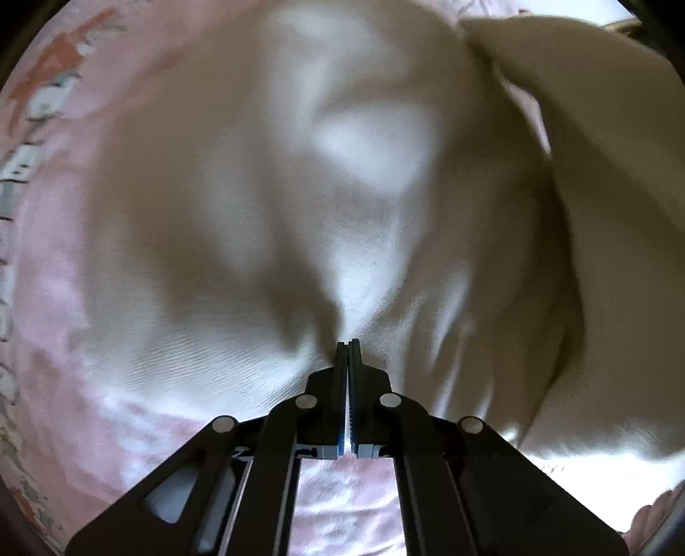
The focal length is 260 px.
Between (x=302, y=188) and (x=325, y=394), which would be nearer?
(x=325, y=394)

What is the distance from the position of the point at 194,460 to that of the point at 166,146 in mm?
146

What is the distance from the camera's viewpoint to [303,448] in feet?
0.215

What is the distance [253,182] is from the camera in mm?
120

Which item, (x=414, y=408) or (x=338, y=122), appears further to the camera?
(x=338, y=122)

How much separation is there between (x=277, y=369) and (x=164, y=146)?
0.137 m

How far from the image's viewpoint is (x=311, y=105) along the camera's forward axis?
0.121m

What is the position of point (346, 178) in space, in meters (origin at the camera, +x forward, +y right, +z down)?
(0.132, 0.001, -0.056)

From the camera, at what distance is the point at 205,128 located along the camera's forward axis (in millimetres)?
110

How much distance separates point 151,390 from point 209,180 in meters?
0.119

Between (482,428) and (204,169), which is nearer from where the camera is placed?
(482,428)

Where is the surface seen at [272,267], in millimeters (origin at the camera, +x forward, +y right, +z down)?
(125, -35, -8)

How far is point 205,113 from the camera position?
0.110 meters

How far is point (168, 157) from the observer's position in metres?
0.105

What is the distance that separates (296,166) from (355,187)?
0.033 m

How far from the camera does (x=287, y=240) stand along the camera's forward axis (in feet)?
0.414

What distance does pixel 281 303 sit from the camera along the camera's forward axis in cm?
12.8
